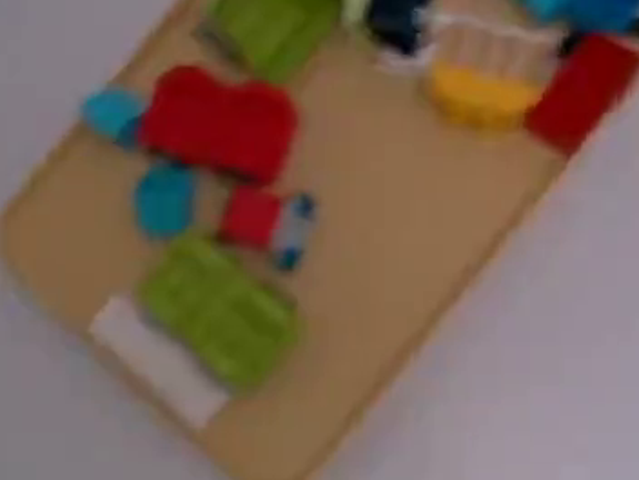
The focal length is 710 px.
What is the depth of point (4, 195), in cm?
48.5
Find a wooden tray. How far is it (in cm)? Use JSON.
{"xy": [389, 253], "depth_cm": 42.4}
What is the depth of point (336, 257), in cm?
43.0
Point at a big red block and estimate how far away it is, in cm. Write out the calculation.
Position in the image: (218, 126)
Opposite edges: (153, 101), (291, 143)
Size in the image = sqrt((291 - 153)^2 + (143 - 101)^2) = 144 px
Actual size ≈ 9.1 cm
Distance = focal length * actual size / size in the image = 710 * 9.1 / 144 = 44.9 cm
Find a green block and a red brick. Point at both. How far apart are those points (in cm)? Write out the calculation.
Green block: pixel (218, 308), depth ≈ 41.4 cm
Red brick: pixel (583, 90), depth ≈ 40.0 cm
Difference across the image ≈ 24.2 cm
Depth difference = 41.4 - 40.0 = 1.4 cm
Distance = sqrt(difference across the image^2 + depth difference^2) = sqrt(24.2^2 + 1.4^2) = 24.2 cm
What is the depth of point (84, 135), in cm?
47.7
